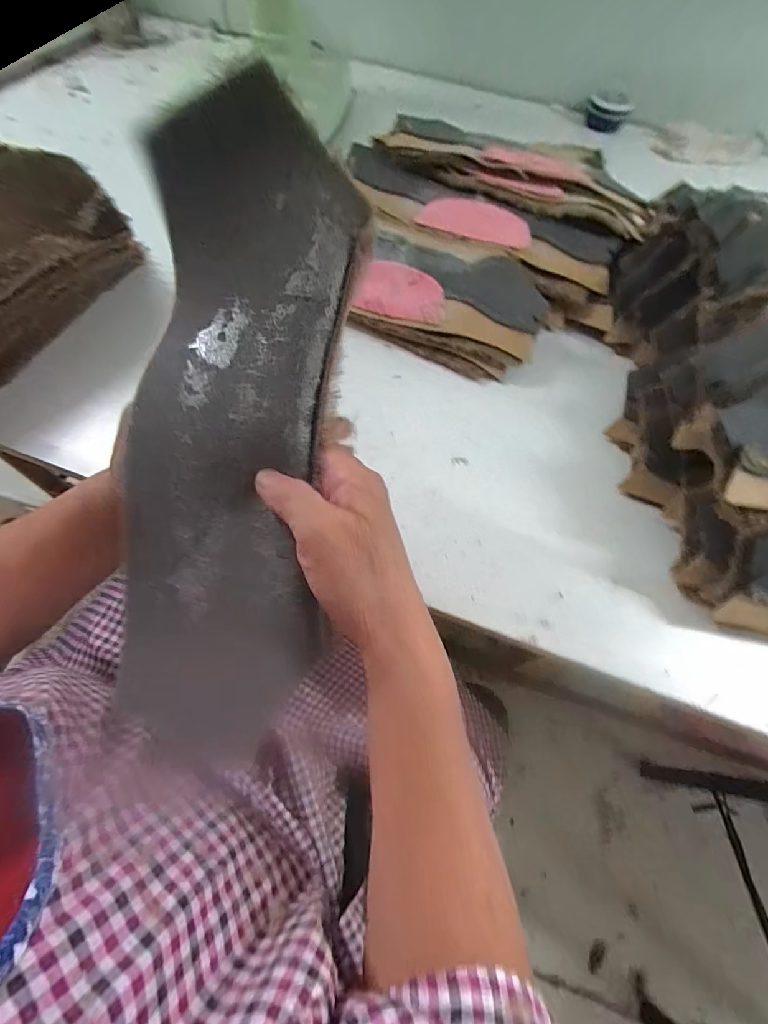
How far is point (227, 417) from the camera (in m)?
0.221
